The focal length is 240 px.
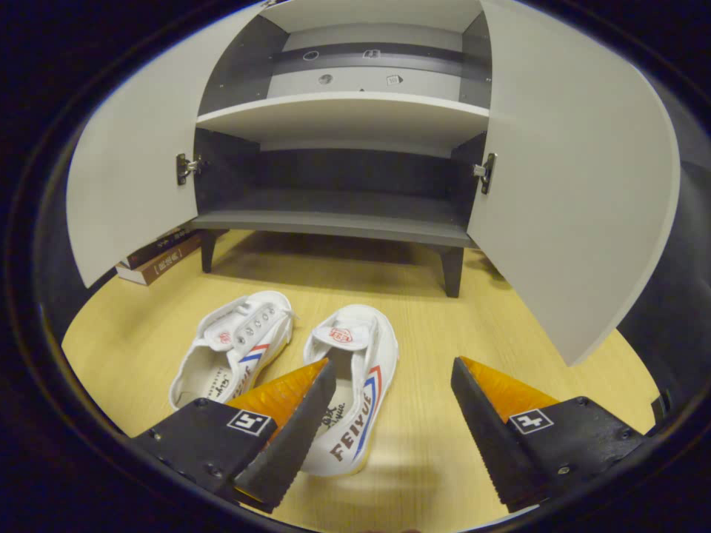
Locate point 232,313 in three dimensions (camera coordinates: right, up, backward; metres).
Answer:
(-0.129, -0.053, -0.215)

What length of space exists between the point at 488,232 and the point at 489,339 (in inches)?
6.43

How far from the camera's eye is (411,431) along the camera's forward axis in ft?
0.53

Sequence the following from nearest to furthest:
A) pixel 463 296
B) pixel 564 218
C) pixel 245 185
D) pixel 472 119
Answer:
pixel 564 218
pixel 472 119
pixel 463 296
pixel 245 185

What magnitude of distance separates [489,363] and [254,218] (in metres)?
0.39

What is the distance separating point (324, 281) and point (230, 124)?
360 mm

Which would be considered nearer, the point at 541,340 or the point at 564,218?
the point at 564,218

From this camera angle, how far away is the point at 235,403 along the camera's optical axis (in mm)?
84

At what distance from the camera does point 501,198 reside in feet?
0.66

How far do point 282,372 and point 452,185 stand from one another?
1.631 ft

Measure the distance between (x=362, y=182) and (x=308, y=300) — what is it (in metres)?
0.34

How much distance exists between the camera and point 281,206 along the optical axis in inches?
14.89

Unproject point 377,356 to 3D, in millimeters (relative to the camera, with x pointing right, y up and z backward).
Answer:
(19, -95, -205)

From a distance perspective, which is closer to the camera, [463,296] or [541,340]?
[541,340]

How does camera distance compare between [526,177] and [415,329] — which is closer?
[526,177]

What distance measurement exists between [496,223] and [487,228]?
2.1 centimetres

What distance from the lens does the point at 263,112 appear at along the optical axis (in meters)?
0.25

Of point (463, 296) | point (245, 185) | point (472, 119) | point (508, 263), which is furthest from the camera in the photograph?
point (245, 185)

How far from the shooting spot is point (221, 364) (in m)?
0.18

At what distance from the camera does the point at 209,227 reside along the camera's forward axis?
1.033 feet

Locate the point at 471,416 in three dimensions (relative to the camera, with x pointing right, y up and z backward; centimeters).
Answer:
(5.6, -8.8, -8.6)

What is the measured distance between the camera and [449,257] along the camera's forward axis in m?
0.34

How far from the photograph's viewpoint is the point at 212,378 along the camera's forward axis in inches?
6.73
